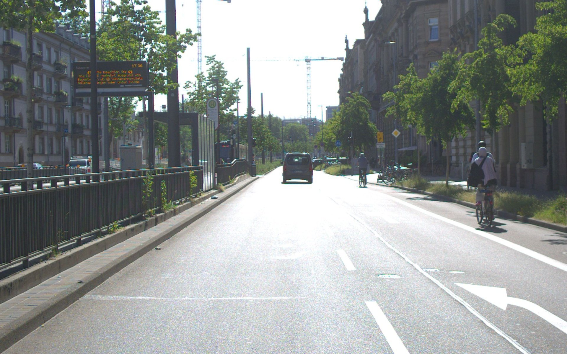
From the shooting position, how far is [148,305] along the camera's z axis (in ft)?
34.0

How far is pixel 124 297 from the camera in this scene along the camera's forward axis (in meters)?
10.9

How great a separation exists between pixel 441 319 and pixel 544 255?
6839mm

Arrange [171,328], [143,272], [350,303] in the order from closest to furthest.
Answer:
[171,328]
[350,303]
[143,272]

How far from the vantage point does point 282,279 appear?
12.7m

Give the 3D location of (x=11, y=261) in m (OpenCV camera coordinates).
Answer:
(-2.67, 0.87, 10.03)

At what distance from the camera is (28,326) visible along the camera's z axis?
27.7 feet

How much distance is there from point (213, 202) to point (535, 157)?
15722 mm

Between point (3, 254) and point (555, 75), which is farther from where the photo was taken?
point (555, 75)

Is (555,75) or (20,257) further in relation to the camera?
(555,75)

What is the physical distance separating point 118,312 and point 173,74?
15945mm

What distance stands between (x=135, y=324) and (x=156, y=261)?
17.4 feet

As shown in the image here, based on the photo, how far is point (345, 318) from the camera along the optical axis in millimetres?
9797

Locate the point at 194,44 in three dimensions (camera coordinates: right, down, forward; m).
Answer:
(-2.21, -3.24, 25.63)

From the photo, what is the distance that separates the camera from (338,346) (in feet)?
27.1

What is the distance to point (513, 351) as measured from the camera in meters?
8.11

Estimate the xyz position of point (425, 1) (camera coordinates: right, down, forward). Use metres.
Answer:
(11.03, -13.13, 77.86)

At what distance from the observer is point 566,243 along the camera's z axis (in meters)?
18.4

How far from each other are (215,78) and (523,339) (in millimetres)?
37440

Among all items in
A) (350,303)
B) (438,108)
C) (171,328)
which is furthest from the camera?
(438,108)

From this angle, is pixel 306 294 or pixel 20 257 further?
pixel 306 294

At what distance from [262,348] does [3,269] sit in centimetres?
296

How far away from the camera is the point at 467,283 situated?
12.6 metres
